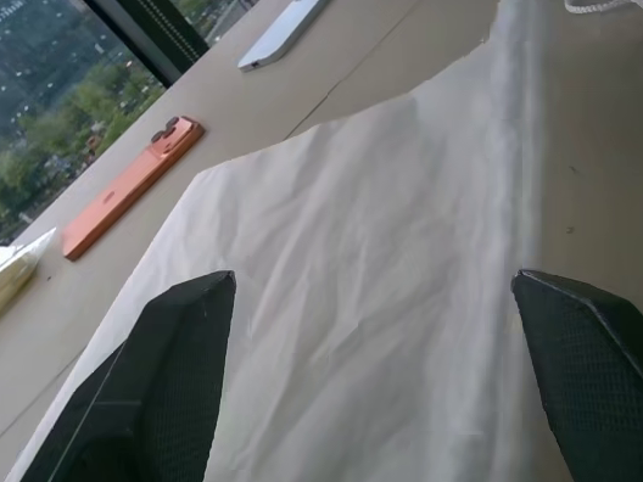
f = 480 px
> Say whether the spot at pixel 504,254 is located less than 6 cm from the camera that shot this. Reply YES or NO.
NO
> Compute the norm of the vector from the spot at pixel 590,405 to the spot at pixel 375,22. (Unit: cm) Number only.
33.0
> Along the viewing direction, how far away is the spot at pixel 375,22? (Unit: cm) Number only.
34.7
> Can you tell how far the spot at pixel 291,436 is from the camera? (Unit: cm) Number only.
13.5
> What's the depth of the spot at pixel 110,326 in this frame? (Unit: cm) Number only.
26.7
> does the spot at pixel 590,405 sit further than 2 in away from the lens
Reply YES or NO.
YES
